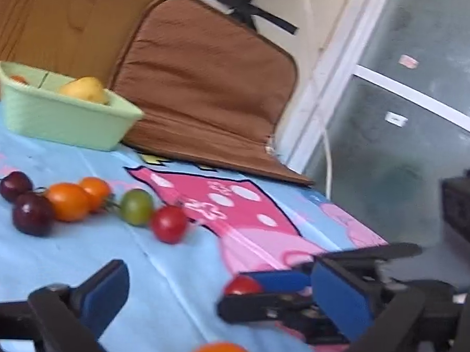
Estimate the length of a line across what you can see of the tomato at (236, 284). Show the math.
Real span ≈ 2.1 cm
Endpoints: (225, 285), (258, 283)
Span in pixels = √((258 − 225)² + (285 − 283)²) = 33 px
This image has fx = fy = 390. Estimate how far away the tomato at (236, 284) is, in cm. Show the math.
Distance from the camera = focal length × real span ÷ span in pixels = 390 × 2.1 ÷ 33 = 24.8 cm
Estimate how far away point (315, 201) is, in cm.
61.1
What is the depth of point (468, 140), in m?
0.585
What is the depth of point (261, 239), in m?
0.384
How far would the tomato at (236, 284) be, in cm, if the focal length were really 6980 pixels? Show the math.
Distance from the camera = focal length × real span ÷ span in pixels = 6980 × 2.1 ÷ 33 = 444.2 cm
